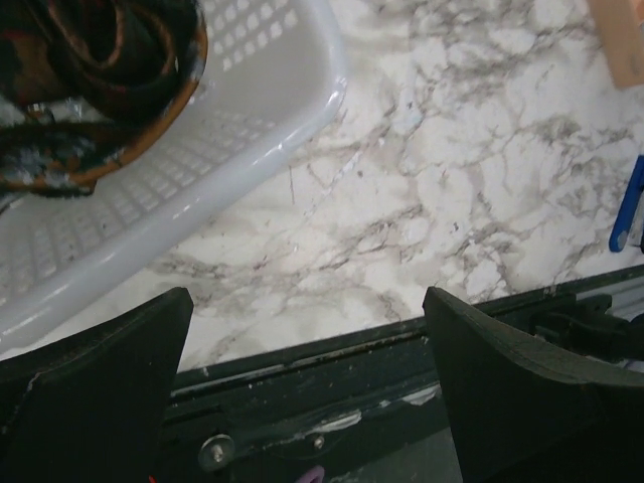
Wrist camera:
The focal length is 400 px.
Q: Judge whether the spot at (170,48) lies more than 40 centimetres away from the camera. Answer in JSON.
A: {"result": false}
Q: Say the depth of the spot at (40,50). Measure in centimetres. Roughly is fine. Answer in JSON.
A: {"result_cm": 21}
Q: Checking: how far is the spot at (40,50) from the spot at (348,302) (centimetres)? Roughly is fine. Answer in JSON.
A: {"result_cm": 28}
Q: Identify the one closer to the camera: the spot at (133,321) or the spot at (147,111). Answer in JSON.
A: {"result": "spot at (133,321)"}
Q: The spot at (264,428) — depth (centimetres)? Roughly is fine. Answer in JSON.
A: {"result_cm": 34}
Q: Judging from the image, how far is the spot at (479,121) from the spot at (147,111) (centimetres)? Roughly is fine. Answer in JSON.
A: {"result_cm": 34}
